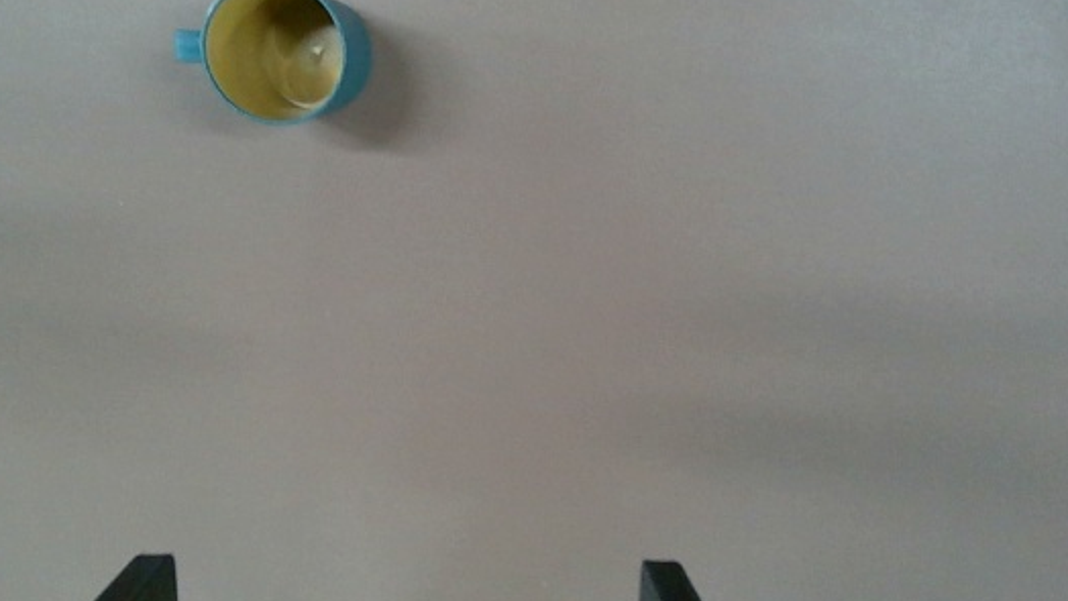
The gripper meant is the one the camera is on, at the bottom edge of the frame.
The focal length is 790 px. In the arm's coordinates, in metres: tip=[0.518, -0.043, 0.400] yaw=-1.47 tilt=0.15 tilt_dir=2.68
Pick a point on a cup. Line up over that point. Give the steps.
Cup: at (284, 51)
Where the gripper would land: (493, 235)
Offset right in the image ~ -0.140 m
Offset up in the image ~ 0.126 m
Image right, in the arm's axes = (cos(yaw), sin(yaw)) = (cos(-1.47), sin(-1.47)) = (0.101, -0.995)
Image up, in the arm's axes = (-sin(yaw), cos(yaw)) = (0.995, 0.101)
Move = offset right * image right + offset up * image up = -0.140 * (0.101, -0.995) + 0.126 * (0.995, 0.101) = (0.111, 0.152) m
New position = tip + move = (0.518, -0.043) + (0.111, 0.152) = (0.629, 0.109) m
Distance to move = sqrt(0.111**2 + 0.152**2) = 0.188 m
Lined up to begin with (within 0.02 m)? 0.188 >= 0.02, so no
